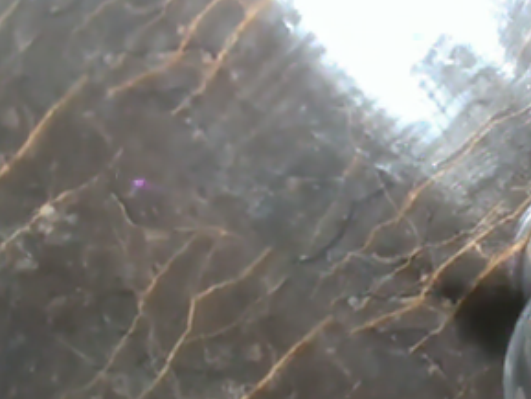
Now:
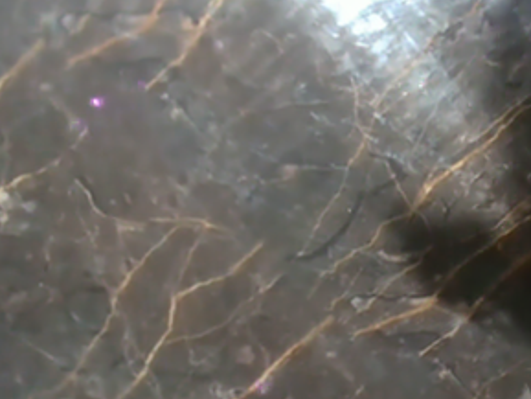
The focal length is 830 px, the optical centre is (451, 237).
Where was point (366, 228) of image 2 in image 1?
[360, 233]
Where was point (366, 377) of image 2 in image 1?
[362, 373]
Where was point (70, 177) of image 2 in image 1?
[107, 192]
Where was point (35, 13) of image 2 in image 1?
[82, 53]
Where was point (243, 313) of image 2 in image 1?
[252, 313]
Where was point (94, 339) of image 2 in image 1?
[122, 338]
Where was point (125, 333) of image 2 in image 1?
[150, 333]
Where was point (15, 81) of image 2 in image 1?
[65, 110]
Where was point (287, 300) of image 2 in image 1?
[291, 300]
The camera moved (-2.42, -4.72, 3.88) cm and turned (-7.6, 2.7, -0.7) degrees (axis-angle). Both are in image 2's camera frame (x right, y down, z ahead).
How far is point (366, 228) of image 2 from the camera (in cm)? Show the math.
Same point in image 1: (360, 233)
Lens distortion: small
With the camera's turn undone = (360, 233) rotated by (7.6, -2.7, 0.7) degrees = (320, 120)
Parallax in y = 120 − 228 = -108 px
Pixels from centre = 120 − 237 = -117 px
Depth = (focal length × move down − pixels from centre × move ahead) / parallax = (830 × (-4.72) − (-117) × 3.88) / (-108) = (-3917.6 − (-453.96)) / (-108) = -3463.64 / (-108) = 32.1 cm
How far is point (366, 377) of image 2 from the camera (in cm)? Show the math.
Same point in image 1: (362, 373)
Lens distortion: small
With the camera's turn undone = (362, 373) rotated by (7.6, -2.7, 0.7) degrees = (323, 261)
Parallax in y = 261 − 377 = -116 px
Pixels from centre = 261 − 237 = 24 px
Depth = (focal length × move down − pixels from centre × move ahead) / parallax = (830 × (-4.72) − 24 × 3.88) / (-116) = (-3917.6 − 93.12) / (-116) = -4010.72 / (-116) = 34.6 cm
